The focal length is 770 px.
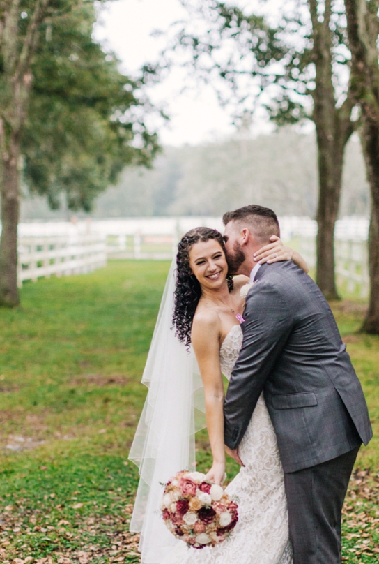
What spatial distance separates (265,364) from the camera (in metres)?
3.50

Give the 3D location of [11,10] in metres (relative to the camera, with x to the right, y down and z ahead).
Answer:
(-3.19, -4.87, 13.86)

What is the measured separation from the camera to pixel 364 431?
353cm

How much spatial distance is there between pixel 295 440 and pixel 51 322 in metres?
13.4

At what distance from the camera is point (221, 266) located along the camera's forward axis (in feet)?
12.3

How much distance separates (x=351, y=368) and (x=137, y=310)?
15.1 m

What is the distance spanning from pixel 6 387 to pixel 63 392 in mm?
897

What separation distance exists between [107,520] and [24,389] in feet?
15.7

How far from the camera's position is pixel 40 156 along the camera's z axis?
26.5 m

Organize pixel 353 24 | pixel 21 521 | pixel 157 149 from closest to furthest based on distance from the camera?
1. pixel 21 521
2. pixel 353 24
3. pixel 157 149

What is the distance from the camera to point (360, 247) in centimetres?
2108

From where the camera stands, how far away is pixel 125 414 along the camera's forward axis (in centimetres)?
897

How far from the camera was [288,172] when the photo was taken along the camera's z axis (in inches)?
2926

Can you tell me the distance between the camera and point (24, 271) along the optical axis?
25070 mm

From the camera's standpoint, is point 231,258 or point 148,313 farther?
point 148,313

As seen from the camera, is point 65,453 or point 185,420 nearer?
point 185,420

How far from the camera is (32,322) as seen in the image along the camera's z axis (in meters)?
16.4

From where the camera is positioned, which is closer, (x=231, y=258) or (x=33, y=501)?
(x=231, y=258)

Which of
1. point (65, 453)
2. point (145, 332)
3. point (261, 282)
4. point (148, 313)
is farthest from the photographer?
point (148, 313)

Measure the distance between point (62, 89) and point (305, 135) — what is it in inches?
1503

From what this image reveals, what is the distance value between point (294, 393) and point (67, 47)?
19.9 meters

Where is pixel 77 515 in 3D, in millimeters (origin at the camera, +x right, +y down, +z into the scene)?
(-872, 1818, 5951)

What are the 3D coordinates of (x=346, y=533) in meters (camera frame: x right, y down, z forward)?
(1.14, 1.82, 5.49)
